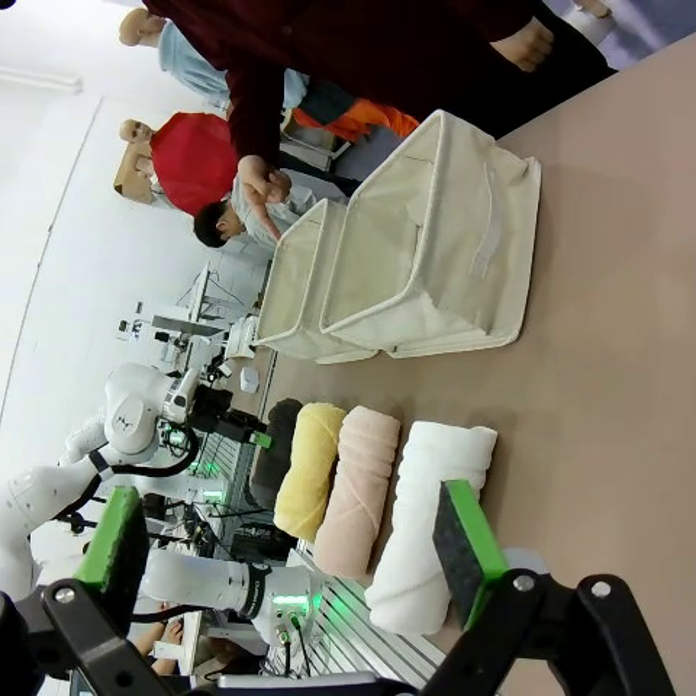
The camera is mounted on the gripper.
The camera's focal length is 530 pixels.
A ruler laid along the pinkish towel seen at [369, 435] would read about 214 mm.
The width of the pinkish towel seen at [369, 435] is 64 mm.
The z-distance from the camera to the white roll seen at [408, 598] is 455 mm.
